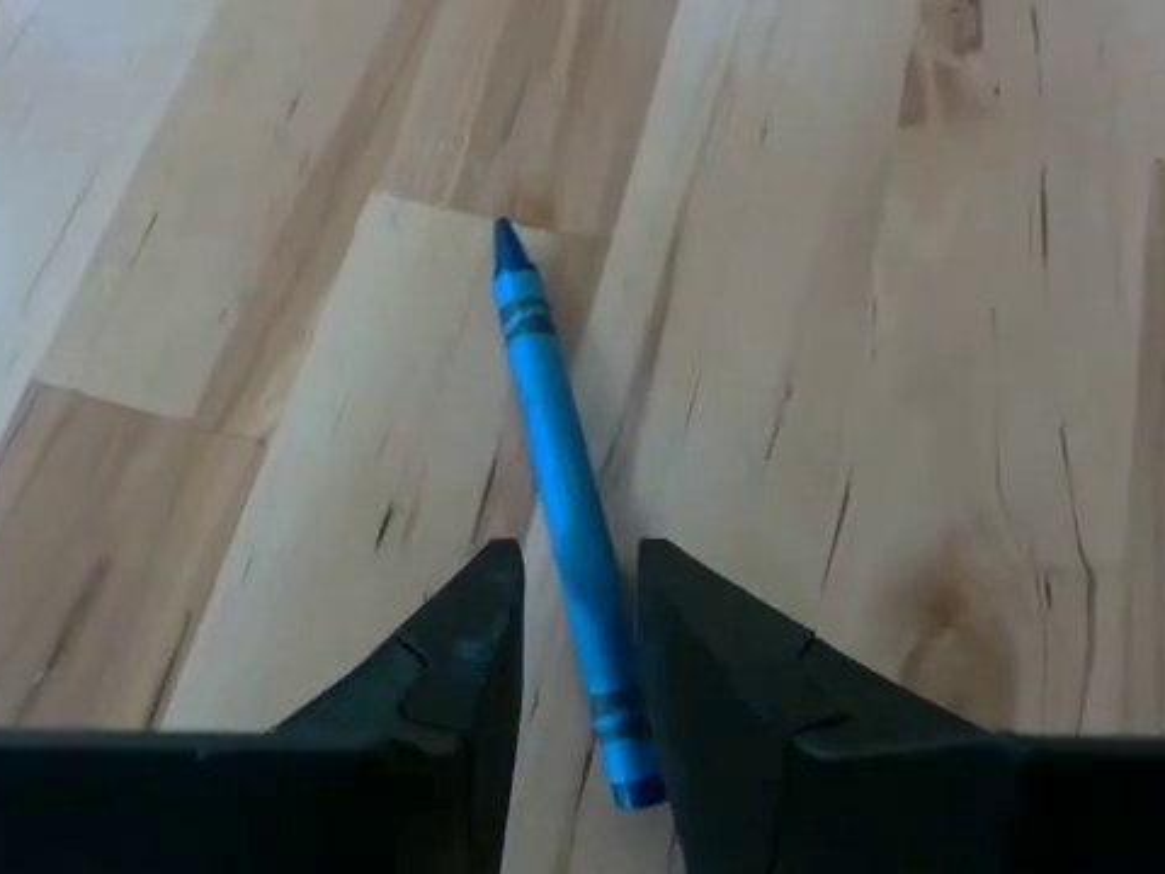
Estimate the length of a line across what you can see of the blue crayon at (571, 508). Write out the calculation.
Actual size ~ 9.3 cm
Edges: (507, 222), (639, 807)
Size in pixels = sqrt((639 - 507)**2 + (807 - 222)**2) = 600 px
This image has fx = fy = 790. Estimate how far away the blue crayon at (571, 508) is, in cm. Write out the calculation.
Distance = focal length * actual size / size in pixels = 790 * 9.3 / 600 = 12.2 cm
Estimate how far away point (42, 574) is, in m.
0.122
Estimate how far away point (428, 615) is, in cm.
7.9
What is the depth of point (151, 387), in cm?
13.0
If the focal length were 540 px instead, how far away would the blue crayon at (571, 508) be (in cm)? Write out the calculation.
Distance = focal length * actual size / size in pixels = 540 * 9.3 / 600 = 8.4 cm
